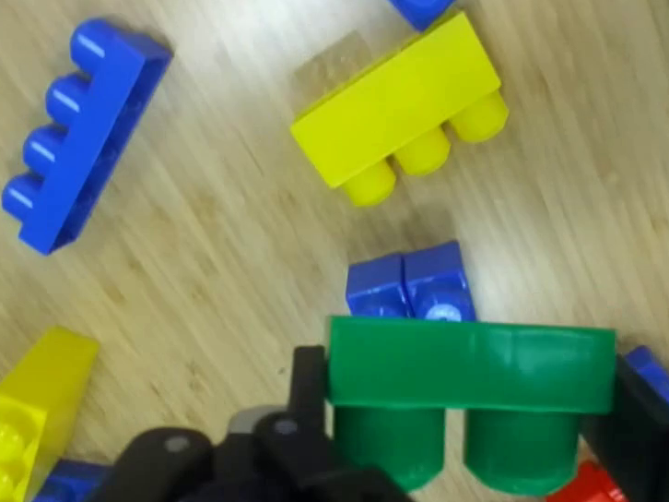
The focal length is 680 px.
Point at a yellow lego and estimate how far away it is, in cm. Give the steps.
Pixel: (434, 85)
Edges: (319, 170), (492, 64)
Size in pixels = sqrt((492 - 319)^2 + (170 - 64)^2) = 203 px
Real size: about 9.4 cm
Distance = focal length * real size / size in pixels = 680 * 9.4 / 203 = 31.5 cm
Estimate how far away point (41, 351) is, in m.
0.41
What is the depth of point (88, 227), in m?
0.40
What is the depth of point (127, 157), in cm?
37.4
